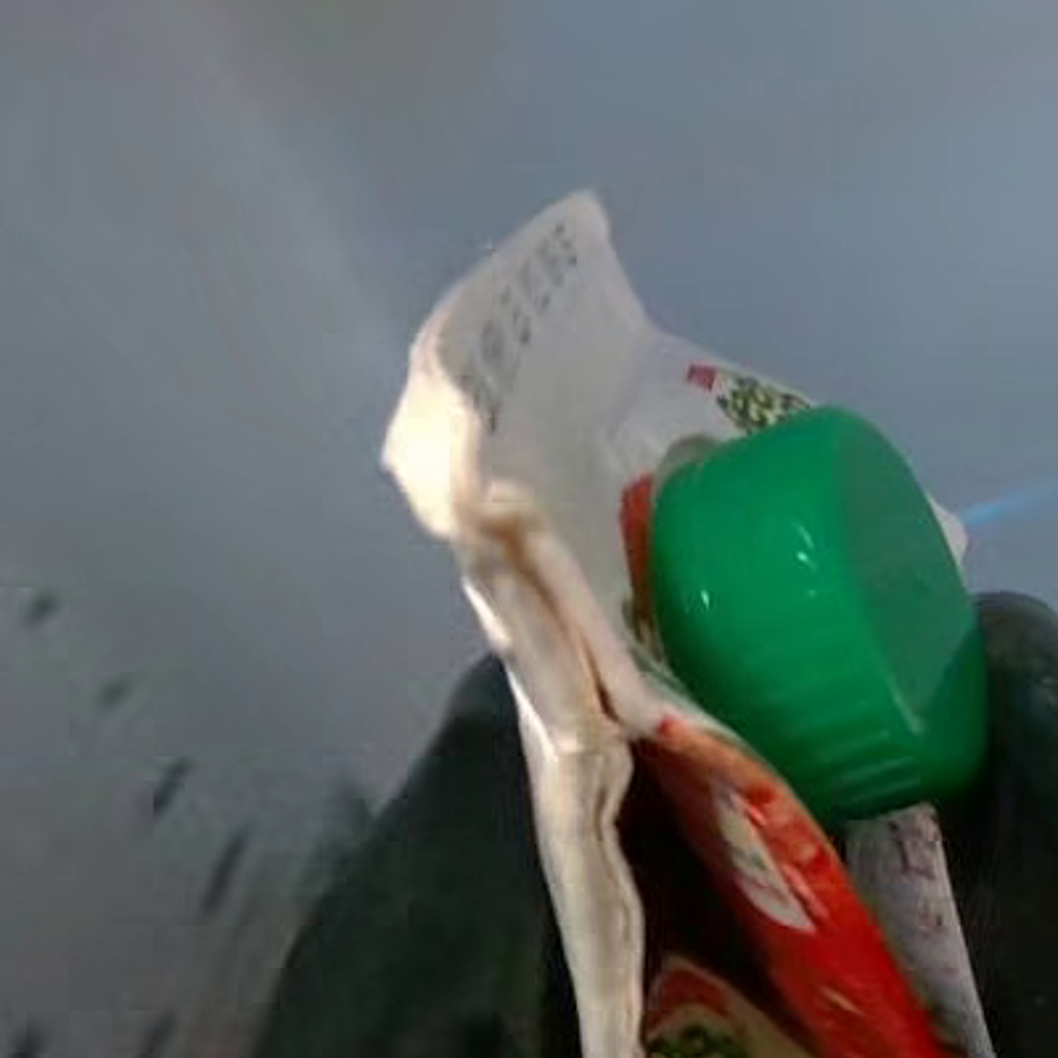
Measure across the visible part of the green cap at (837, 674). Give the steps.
Physical size ≈ 2.7 cm
Endpoints: (743, 439), (890, 807)
Apparent size = √((890 − 743)² + (807 − 439)²) = 396 px
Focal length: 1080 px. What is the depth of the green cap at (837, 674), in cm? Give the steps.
Depth = focal length × physical size ÷ apparent size = 1080 × 2.7 ÷ 396 = 7.4 cm
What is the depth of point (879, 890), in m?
0.08
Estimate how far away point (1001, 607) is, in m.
0.08
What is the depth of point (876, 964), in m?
0.07
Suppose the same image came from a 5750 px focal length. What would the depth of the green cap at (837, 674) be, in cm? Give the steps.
Depth = focal length × physical size ÷ apparent size = 5750 × 2.7 ÷ 396 = 39.2 cm
